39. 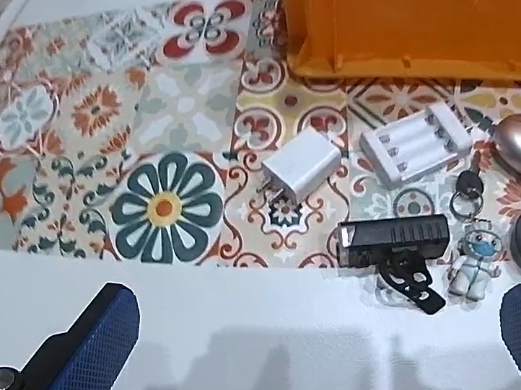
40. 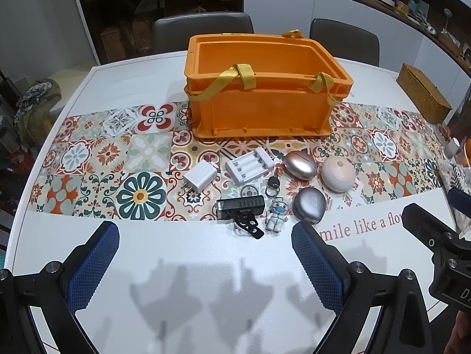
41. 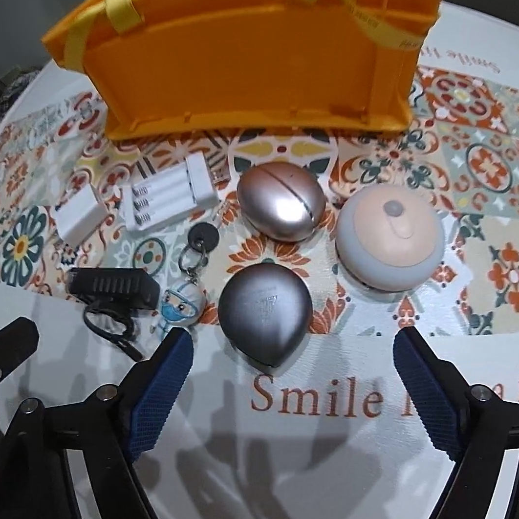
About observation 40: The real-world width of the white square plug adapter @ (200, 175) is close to 0.053 metres.
